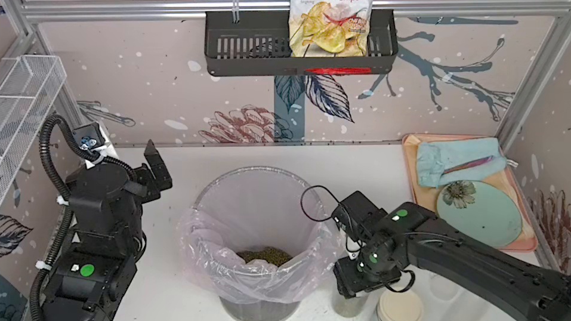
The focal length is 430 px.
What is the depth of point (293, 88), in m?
1.163
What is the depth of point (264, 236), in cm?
93.7
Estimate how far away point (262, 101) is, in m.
1.191
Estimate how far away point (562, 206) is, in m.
1.033
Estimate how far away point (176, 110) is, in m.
1.197
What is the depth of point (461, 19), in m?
1.012
